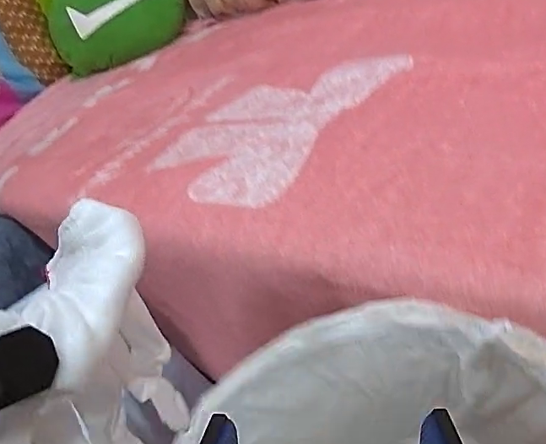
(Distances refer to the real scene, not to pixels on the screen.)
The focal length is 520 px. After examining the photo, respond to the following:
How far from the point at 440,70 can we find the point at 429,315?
0.975 ft

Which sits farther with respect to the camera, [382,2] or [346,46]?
[382,2]

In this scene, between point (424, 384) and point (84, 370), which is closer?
point (84, 370)

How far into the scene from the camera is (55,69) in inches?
48.49

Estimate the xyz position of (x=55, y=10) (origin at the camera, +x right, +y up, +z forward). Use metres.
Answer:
(-0.555, 0.549, 1.174)

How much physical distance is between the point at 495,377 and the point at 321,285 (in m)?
0.127

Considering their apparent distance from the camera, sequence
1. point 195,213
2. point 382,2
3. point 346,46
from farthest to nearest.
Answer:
point 382,2 → point 346,46 → point 195,213

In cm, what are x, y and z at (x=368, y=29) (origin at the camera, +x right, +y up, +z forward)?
(12.0, 26.0, 66.1)

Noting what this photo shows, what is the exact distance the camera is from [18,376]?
0.394 ft

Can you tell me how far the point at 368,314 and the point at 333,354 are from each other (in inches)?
1.34

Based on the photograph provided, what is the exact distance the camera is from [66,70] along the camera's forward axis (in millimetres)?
1256

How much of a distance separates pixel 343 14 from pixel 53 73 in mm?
808

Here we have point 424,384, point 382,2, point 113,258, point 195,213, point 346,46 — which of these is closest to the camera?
point 113,258

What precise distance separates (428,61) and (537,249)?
12.21 inches

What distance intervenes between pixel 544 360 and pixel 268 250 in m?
0.202

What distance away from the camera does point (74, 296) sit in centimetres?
15.2

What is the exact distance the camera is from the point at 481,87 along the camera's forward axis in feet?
1.406

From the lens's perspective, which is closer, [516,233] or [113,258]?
[113,258]

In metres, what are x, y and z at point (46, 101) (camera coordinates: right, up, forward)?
(-0.541, 0.301, 1.153)

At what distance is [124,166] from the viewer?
23.46 inches

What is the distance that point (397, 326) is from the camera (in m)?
0.291

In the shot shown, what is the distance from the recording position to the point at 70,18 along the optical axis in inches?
45.82

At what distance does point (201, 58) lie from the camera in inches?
34.92
